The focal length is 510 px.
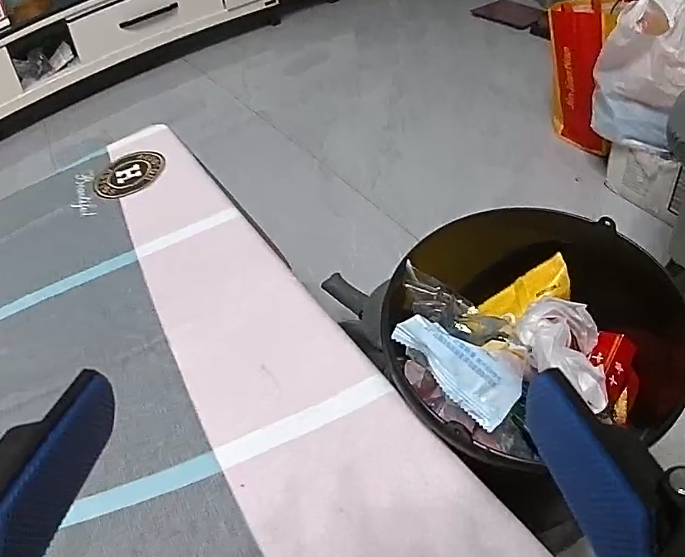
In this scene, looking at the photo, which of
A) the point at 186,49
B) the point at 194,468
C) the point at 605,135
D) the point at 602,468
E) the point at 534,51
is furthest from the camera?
the point at 186,49

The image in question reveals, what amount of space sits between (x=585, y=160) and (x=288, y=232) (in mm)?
705

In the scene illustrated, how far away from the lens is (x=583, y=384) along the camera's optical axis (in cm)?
29.9

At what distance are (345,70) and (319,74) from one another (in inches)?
3.24

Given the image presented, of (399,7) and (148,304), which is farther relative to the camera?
(399,7)

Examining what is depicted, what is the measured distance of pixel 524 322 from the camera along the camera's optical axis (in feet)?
1.089

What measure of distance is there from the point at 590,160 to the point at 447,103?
43.3 centimetres

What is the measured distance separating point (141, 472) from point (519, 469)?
8.43 inches

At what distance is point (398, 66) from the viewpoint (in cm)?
149.9

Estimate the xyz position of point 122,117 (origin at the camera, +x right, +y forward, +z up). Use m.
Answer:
(-0.714, 1.477, 0.513)

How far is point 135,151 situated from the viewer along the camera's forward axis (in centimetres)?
51.6

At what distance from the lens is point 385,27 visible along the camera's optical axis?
1740mm

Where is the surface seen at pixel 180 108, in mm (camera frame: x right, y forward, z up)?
(-503, 1462, 525)

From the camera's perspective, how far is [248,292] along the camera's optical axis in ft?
1.190

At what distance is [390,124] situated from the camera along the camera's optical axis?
1.256 m

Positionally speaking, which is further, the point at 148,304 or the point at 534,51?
the point at 534,51

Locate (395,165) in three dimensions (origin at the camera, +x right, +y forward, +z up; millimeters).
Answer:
(123, 1135, 255)

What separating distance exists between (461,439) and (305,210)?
84.8cm

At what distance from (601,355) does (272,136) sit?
3.609 feet

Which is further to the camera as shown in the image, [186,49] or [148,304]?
[186,49]

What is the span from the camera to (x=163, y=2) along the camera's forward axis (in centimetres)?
155.5

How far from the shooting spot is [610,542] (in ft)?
0.226

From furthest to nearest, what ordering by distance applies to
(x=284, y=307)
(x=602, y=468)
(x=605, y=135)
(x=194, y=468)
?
1. (x=605, y=135)
2. (x=284, y=307)
3. (x=194, y=468)
4. (x=602, y=468)
